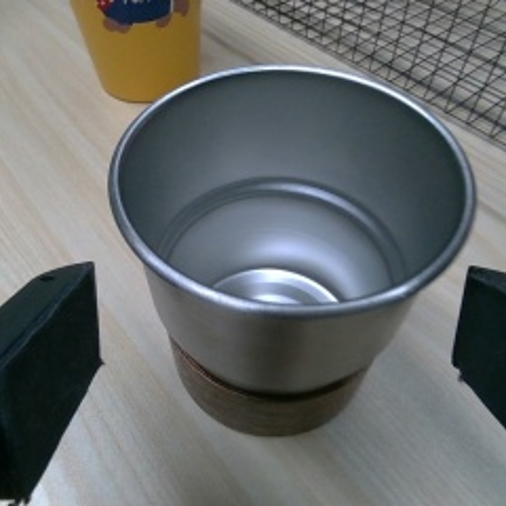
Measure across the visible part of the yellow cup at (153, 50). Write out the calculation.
Real size ≈ 5.8 cm
Opposite edges: (89, 50), (199, 50)
Apparent size = 199 - 89 = 110 px
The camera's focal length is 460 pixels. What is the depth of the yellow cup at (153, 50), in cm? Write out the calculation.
Depth = focal length × real size / apparent size = 460 × 5.8 / 110 = 24.3 cm
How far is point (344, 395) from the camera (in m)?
0.133
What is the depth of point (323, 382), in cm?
11.0
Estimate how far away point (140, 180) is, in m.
0.115
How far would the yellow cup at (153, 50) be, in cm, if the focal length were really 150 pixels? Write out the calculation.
Depth = focal length × real size / apparent size = 150 × 5.8 / 110 = 7.9 cm
